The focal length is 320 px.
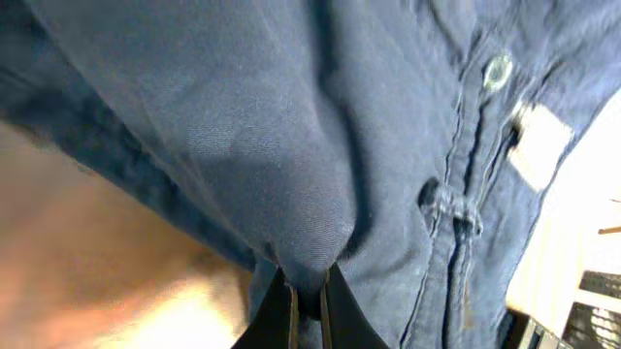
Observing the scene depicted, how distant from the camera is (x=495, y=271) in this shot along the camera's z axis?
19.6cm

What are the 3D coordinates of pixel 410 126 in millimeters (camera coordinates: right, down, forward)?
(59, -27, 180)

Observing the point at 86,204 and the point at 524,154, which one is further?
the point at 524,154

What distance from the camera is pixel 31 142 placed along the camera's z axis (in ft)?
0.386

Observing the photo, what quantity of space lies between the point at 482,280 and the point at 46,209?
0.227m

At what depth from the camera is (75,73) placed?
123 millimetres

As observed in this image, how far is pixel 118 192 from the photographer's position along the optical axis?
127 millimetres

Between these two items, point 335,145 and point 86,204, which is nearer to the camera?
point 86,204

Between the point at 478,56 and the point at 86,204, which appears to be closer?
the point at 86,204

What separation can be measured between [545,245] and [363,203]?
0.150 meters

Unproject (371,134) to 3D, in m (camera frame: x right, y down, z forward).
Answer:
(0.034, -0.021, 0.167)

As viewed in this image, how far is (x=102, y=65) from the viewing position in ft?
0.411

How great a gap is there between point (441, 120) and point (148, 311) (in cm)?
18.2

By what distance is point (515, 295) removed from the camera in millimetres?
206

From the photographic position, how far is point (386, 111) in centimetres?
17.3

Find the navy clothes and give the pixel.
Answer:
(291, 144)

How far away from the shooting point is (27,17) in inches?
4.60

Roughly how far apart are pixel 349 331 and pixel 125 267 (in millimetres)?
105
